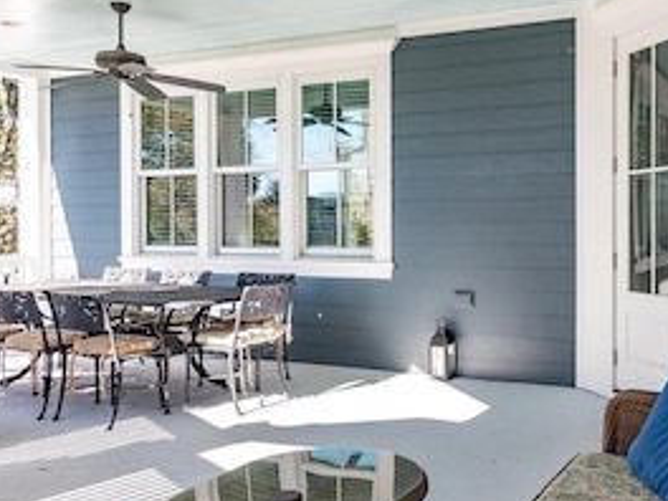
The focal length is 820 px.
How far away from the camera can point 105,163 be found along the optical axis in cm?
840

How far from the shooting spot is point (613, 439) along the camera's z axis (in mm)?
2903

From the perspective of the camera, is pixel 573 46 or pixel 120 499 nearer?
pixel 120 499

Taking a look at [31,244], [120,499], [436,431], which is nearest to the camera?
[120,499]

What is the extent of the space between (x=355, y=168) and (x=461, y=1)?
1.78 m

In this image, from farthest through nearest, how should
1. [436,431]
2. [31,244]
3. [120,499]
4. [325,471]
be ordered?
[31,244]
[436,431]
[120,499]
[325,471]

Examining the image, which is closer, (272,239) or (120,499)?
(120,499)

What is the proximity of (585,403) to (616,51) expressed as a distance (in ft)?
7.95

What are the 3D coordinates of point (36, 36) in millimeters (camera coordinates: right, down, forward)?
(-2510, -1816, 6968)

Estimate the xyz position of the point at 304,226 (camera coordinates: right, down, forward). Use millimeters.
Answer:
(-255, -223, 7392)

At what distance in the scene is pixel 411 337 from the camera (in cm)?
678

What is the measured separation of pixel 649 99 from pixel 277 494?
3999mm

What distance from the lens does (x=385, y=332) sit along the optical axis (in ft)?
22.6

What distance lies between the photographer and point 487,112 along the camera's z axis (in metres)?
6.33

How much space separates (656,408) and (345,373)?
4421 mm

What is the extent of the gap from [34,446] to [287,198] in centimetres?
333

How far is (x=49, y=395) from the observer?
5.85 meters

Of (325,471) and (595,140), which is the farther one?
(595,140)

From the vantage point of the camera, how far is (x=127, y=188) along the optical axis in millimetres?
8243

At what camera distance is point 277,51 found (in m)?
7.25

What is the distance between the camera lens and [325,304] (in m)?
7.19

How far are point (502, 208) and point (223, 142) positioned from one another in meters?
2.86

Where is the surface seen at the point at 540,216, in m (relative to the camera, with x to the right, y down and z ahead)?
(1.55, -0.26, 6.13)
